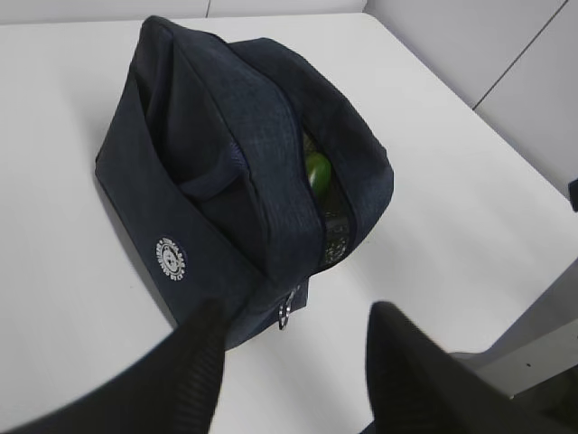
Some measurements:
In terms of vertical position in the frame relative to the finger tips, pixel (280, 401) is further down.
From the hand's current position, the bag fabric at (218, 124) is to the left.
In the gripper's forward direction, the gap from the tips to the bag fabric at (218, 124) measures 0.174 m.
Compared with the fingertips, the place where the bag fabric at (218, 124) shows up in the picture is higher.
